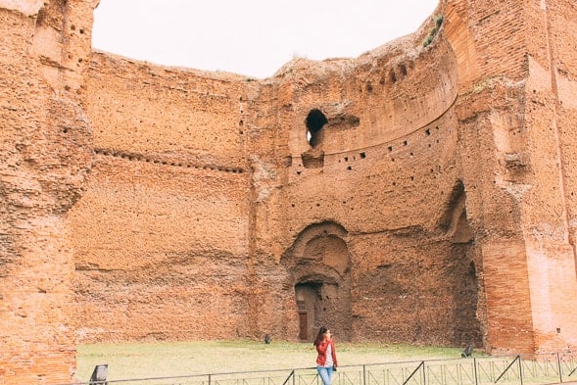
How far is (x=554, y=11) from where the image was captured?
13698 millimetres

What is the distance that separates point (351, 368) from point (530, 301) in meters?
3.91

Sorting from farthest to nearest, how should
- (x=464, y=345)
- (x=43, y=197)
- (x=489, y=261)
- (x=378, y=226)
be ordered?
(x=378, y=226)
(x=464, y=345)
(x=489, y=261)
(x=43, y=197)

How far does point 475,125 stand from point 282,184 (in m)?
8.26

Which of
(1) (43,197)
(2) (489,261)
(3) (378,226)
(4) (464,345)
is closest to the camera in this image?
(1) (43,197)

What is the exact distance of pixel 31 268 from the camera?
7922 millimetres

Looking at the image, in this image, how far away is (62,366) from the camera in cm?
791

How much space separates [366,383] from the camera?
8317mm

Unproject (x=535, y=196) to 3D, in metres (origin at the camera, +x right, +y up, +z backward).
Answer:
(5.10, -0.08, -12.32)

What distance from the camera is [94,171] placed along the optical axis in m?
17.5

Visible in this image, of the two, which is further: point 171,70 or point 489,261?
point 171,70

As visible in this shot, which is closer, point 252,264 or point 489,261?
point 489,261

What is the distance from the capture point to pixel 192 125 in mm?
19480

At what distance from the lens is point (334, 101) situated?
20086 mm

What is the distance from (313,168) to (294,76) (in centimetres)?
326

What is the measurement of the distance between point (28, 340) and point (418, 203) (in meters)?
11.8

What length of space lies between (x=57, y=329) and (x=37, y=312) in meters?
0.37

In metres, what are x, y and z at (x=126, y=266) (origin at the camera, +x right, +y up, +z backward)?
(-4.76, -2.19, -17.42)

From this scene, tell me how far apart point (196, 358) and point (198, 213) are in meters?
6.86

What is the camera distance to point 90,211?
17.2 m

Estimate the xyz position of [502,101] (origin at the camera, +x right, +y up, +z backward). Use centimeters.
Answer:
(458, 196, -1280)

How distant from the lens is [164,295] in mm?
17889

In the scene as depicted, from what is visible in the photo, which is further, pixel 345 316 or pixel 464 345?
pixel 345 316
